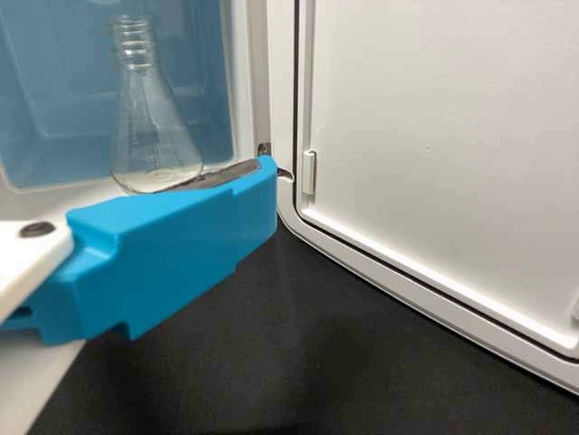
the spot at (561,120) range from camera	167 millimeters
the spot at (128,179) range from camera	343 millimeters
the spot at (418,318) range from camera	257 millimeters
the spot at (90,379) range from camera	230 millimeters
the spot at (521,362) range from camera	215 millimeters
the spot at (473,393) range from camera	213 millimeters
